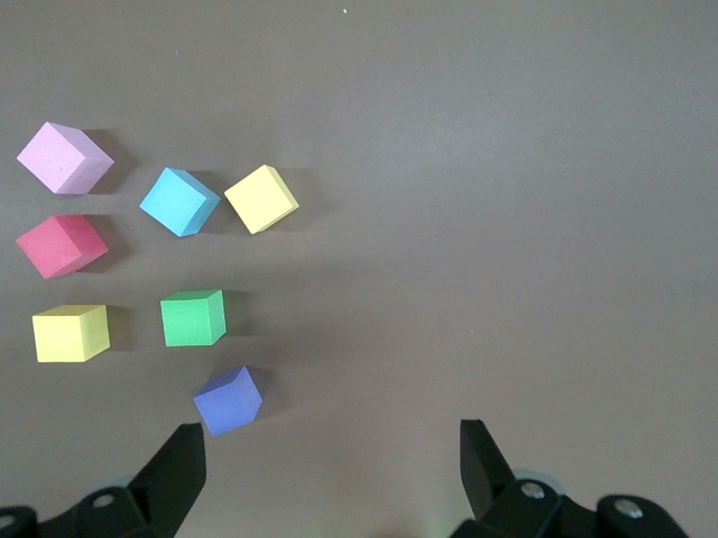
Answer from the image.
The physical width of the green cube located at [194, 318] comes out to 8.0 centimetres.
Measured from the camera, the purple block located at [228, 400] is 56.5 centimetres away.
